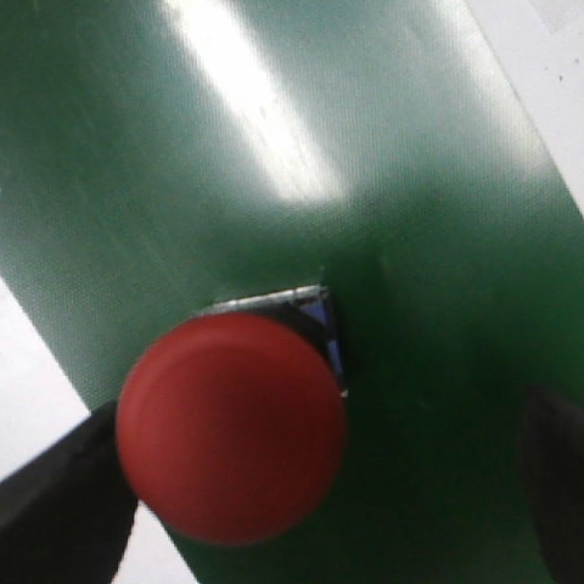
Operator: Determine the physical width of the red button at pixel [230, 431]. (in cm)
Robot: Probably around 3.3 centimeters.
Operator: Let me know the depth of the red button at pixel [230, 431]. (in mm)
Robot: It's about 83 millimeters away.
